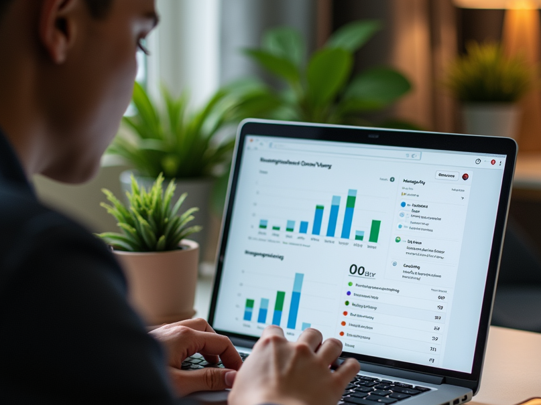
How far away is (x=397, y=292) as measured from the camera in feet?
2.95

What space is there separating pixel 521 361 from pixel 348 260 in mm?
270

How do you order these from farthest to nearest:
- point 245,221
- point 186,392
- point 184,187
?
1. point 184,187
2. point 245,221
3. point 186,392

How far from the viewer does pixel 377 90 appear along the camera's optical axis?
2.09 meters

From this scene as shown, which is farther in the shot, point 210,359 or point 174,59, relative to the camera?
point 174,59

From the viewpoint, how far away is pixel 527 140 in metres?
2.72

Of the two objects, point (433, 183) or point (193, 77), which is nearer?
point (433, 183)

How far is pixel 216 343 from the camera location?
883 mm

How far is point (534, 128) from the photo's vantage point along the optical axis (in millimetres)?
2713

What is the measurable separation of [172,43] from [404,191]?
170 centimetres

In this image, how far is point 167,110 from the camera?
1893mm

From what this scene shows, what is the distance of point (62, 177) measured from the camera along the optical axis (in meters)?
0.70

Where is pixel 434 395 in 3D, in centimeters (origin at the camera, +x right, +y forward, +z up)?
(17, 83, -20)

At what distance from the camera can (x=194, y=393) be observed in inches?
33.0

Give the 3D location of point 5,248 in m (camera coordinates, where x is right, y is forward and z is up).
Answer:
(-0.15, 0.45, -0.03)

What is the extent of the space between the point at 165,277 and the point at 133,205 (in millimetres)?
112

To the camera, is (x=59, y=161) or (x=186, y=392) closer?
(x=59, y=161)

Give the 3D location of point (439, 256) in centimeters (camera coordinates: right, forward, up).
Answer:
(19, 88, -6)

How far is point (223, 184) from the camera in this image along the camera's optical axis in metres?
1.76

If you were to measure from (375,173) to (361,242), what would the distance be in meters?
0.08

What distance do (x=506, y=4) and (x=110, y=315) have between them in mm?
2547

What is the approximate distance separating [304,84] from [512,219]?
1.32m

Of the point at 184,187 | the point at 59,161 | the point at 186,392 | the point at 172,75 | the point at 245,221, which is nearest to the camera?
the point at 59,161
